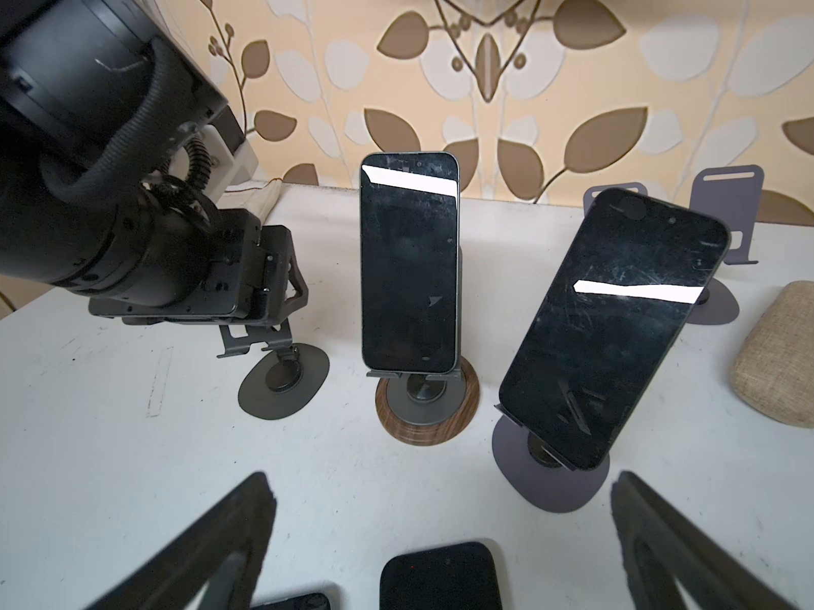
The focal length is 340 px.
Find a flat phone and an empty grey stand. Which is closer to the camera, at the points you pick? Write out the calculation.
Flat phone: pixel (441, 578), depth ≈ 21.4 cm
Empty grey stand: pixel (280, 389), depth ≈ 33.0 cm
Compare the depths: 21.4 < 33.0
Closer to the camera: flat phone
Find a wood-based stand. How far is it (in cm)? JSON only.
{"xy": [426, 417], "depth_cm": 28.6}
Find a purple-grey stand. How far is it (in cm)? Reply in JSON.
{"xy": [549, 476], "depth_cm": 25.1}
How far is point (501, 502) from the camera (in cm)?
24.4
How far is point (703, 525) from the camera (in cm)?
22.2
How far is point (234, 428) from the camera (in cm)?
30.8
